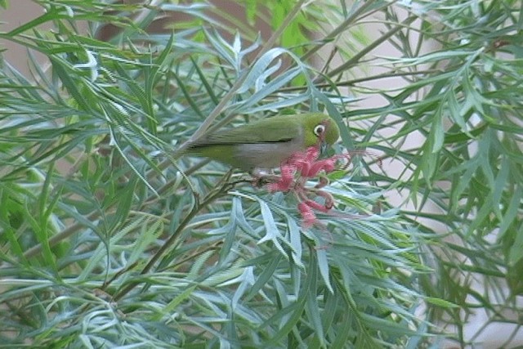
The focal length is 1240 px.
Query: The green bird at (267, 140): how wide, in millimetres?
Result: about 32 mm
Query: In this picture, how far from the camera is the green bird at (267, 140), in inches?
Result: about 32.8 in
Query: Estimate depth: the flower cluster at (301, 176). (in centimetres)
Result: about 70.9 cm
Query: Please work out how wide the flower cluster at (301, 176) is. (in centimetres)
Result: about 4.6 cm
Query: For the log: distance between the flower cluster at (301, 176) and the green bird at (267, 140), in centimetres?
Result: about 12.9 cm
